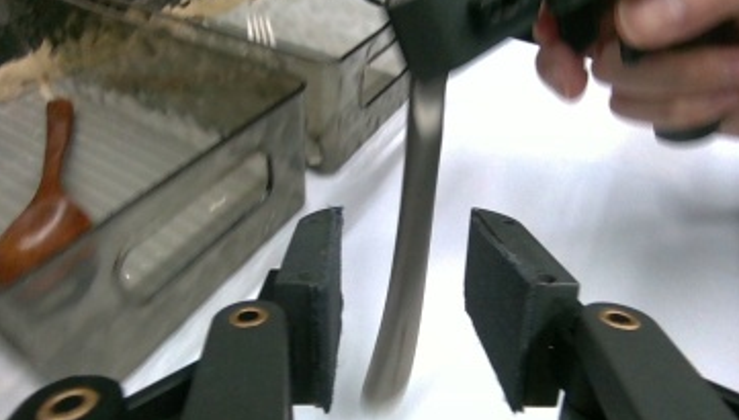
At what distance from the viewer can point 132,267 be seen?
0.715 feet

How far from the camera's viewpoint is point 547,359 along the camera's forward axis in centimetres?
7.6

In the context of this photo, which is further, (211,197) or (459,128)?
(459,128)

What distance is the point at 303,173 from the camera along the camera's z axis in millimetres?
241

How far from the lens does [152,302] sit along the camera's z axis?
0.564ft

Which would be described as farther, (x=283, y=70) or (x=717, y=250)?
(x=717, y=250)

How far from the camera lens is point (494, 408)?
0.601ft

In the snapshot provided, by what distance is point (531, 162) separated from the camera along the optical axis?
1.019 feet

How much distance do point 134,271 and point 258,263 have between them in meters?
0.060

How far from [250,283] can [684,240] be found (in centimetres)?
25.3

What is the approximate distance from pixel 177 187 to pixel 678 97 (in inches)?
7.91

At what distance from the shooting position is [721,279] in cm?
24.6

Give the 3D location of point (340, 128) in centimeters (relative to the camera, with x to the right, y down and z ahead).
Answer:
(-1.7, -4.9, 26.5)

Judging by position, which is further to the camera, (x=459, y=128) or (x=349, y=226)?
(x=459, y=128)

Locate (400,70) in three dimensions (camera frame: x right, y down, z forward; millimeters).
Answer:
(22, -99, 318)

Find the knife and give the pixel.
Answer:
(410, 226)

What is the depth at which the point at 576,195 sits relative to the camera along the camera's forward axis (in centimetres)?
28.8

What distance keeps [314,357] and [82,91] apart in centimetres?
34.0
